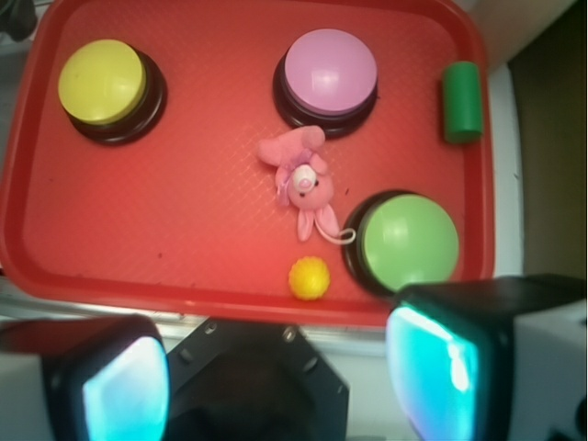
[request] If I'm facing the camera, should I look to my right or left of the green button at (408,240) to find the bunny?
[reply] Right.
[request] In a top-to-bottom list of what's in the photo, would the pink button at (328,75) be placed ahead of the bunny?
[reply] Yes.
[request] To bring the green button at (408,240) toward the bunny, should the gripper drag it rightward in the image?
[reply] No.
